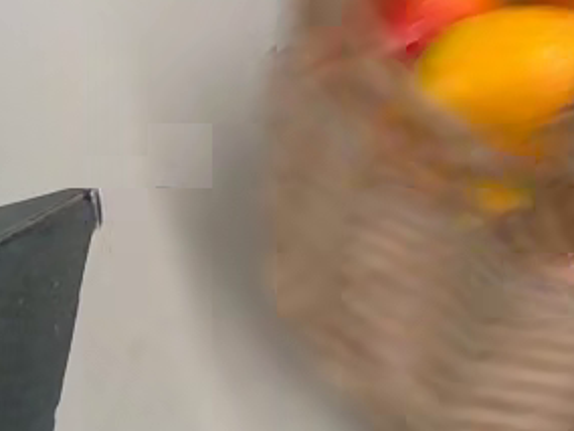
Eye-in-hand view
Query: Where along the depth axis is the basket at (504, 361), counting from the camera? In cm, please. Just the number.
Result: 17.2
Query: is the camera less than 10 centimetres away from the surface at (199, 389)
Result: no
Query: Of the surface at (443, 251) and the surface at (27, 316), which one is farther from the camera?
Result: surface at (443, 251)
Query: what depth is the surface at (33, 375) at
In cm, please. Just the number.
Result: 8.4
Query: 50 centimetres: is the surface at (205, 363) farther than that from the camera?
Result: no
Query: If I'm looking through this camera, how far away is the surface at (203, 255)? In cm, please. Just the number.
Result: 25.8
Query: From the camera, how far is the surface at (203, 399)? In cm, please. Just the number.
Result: 22.7
